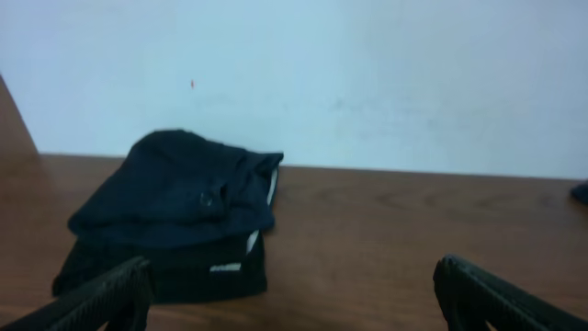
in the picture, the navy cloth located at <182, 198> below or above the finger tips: Above.
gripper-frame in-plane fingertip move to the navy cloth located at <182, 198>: Left by 152 millimetres and down by 141 millimetres.
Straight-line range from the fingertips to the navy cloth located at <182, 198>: 337 millimetres.
